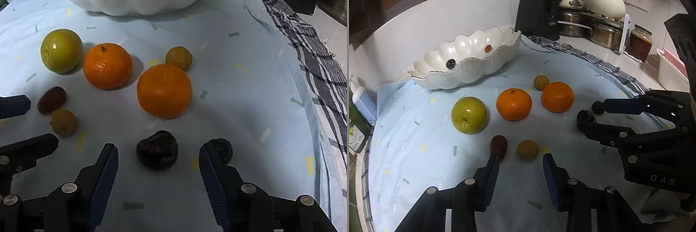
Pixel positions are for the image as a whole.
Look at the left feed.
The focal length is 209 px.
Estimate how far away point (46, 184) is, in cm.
12.9
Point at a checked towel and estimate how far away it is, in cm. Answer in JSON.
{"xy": [335, 112], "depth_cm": 16.3}
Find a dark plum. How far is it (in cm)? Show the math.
Location: (157, 149)
Opposite edges: (140, 162), (176, 142)
Span in pixels = √((176 − 140)² + (162 − 142)²) = 41 px
True span ≈ 2.8 cm
Distance from the camera = focal length × true span ÷ span in pixels = 209 × 2.8 ÷ 41 = 14.3 cm
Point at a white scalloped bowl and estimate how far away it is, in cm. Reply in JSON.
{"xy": [142, 1], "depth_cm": 22.6}
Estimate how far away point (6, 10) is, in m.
0.353
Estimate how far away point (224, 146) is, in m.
0.139
